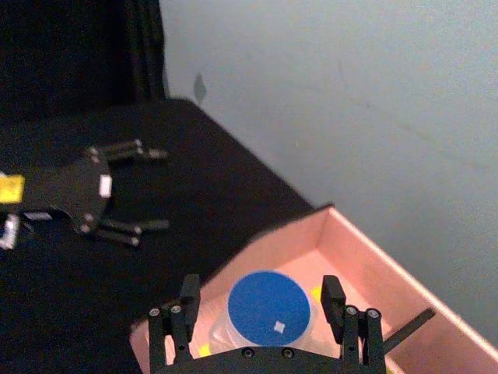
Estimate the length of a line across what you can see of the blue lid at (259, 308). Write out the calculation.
Physical size ~ 5.1 cm
Opposite edges: (228, 308), (310, 308)
Size in pixels = 310 - 228 = 82 px
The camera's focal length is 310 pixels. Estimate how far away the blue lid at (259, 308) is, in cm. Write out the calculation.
Depth = focal length * physical size / size in pixels = 310 * 5.1 / 82 = 19.3 cm
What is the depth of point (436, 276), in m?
0.340
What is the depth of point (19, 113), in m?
0.710
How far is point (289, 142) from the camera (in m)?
0.488
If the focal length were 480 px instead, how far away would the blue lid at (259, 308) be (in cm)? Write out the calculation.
Depth = focal length * physical size / size in pixels = 480 * 5.1 / 82 = 29.9 cm
